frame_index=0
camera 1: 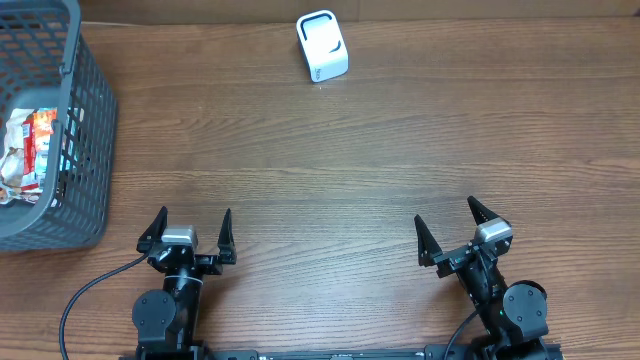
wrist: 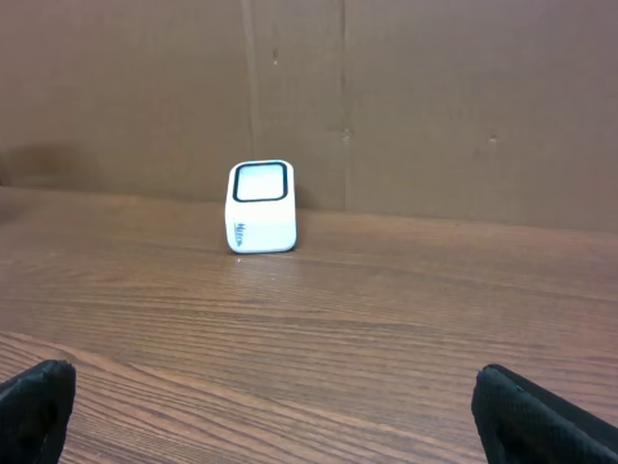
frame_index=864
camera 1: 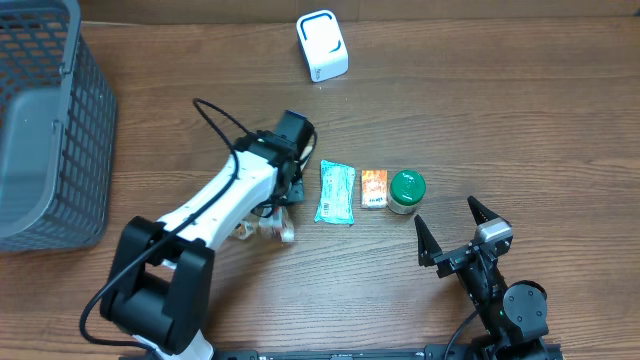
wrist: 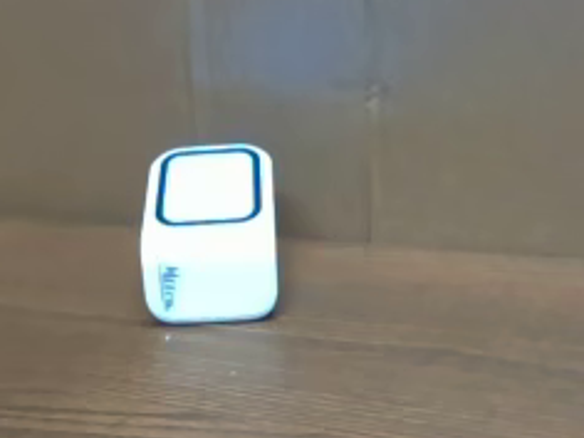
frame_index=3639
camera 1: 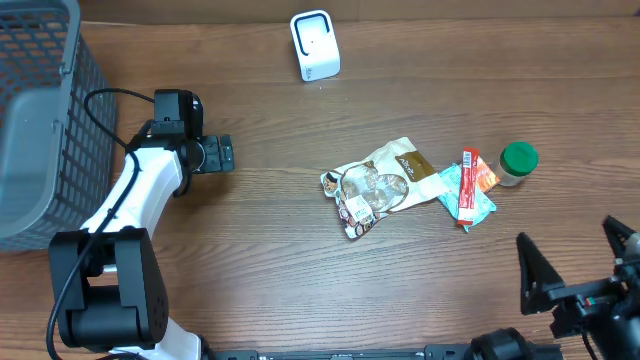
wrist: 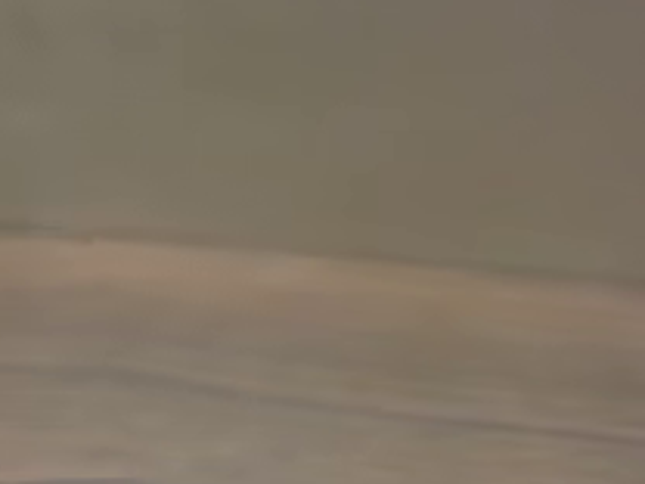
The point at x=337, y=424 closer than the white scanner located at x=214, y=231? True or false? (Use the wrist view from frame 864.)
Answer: True
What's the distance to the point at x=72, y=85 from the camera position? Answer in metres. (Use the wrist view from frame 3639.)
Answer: Roughly 0.750 m
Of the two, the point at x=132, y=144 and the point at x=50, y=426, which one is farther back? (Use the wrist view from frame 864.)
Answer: The point at x=132, y=144
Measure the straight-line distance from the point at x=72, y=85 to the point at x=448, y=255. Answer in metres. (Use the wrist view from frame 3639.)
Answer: Roughly 0.325 m
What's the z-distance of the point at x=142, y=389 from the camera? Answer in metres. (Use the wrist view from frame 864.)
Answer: Roughly 0.464 m
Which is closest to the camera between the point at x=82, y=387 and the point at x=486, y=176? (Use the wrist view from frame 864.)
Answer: The point at x=82, y=387
